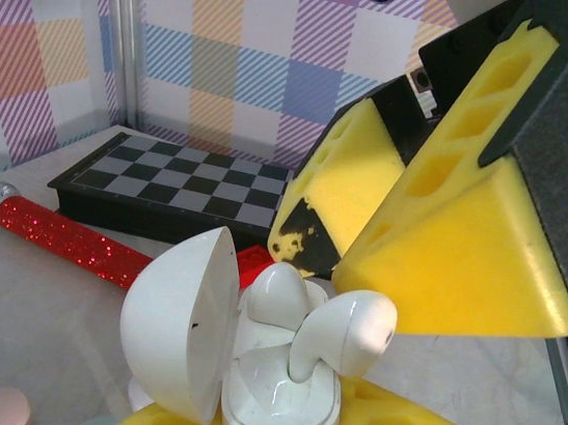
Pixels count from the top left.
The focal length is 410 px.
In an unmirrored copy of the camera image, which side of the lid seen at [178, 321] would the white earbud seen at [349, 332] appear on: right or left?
right
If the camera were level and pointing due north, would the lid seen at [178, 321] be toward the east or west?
west
